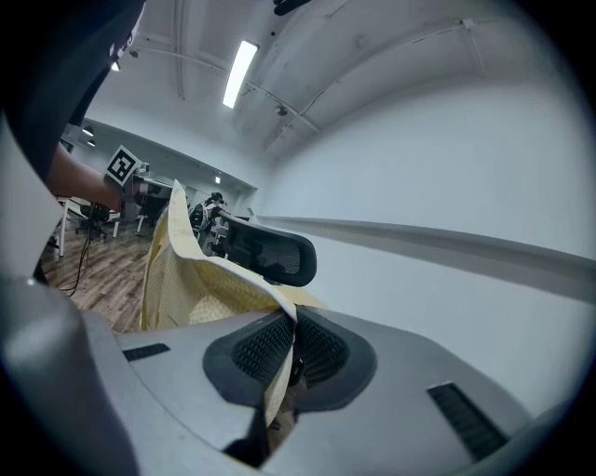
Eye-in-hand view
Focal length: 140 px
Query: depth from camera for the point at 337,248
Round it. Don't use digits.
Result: one hundred twenty-seven centimetres
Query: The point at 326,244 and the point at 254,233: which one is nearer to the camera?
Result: the point at 254,233
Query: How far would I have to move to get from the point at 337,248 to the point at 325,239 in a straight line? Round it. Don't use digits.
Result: twenty centimetres
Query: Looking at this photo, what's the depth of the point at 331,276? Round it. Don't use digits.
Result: one hundred twenty-three centimetres
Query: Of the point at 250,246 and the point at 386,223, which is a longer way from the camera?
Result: the point at 386,223
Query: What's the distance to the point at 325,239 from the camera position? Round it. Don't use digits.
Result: one hundred forty-three centimetres
